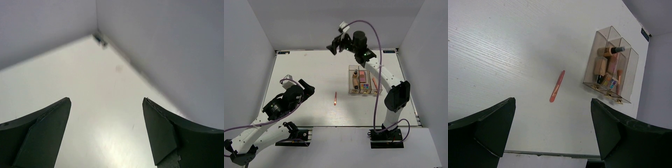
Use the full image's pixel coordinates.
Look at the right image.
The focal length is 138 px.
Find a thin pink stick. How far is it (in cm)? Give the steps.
Pixel: (557, 86)
Endpoints: (550, 102), (563, 70)
Span in the image = √((563 − 550)² + (102 − 70)²) = 35 px
Physical span ≈ 10.7 cm
Distance from the camera = focal length × physical span / span in the image = 138 × 10.7 / 35 = 42.2 cm
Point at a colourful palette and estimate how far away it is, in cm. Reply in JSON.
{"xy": [609, 81], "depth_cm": 54.0}
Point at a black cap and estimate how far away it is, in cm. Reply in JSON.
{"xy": [614, 50], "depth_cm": 48.9}
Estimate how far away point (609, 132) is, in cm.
9.6
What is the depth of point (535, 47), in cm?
38.7
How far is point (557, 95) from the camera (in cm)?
43.3
